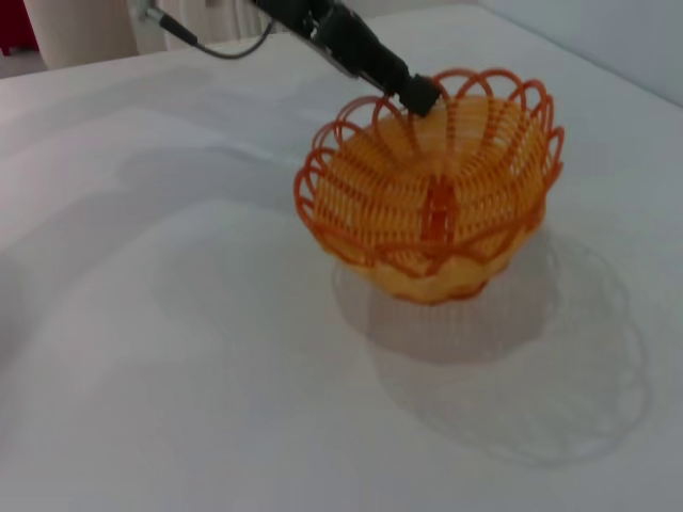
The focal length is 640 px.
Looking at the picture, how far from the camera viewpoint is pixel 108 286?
14.17 inches

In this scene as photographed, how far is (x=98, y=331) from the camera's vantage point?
0.330 meters

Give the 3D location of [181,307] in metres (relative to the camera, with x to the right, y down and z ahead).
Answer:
(-0.088, 0.027, 0.342)

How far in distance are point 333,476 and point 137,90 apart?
0.459 metres

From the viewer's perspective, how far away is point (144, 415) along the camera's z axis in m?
0.284

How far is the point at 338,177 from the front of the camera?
1.200ft

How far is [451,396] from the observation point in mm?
283

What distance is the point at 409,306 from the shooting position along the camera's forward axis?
13.08 inches

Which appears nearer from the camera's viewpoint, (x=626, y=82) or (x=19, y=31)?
(x=626, y=82)

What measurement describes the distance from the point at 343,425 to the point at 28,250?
23.7 cm

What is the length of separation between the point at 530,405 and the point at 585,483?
0.131ft

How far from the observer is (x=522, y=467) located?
0.253m

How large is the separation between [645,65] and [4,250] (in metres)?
0.495

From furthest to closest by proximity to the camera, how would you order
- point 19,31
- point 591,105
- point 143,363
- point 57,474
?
point 19,31, point 591,105, point 143,363, point 57,474

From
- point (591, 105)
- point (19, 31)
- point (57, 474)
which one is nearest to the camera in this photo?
point (57, 474)

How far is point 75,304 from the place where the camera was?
34.9 cm

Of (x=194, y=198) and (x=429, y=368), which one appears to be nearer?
(x=429, y=368)

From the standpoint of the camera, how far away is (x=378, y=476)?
253 mm

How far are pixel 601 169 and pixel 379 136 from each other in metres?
0.160

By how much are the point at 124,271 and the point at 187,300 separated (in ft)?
0.164

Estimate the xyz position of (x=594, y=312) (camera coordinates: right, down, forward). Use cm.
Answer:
(12.2, 2.7, 32.2)

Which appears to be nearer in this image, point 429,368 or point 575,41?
point 429,368

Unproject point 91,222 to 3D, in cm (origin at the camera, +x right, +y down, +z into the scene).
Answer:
(-16.4, -2.2, 41.5)
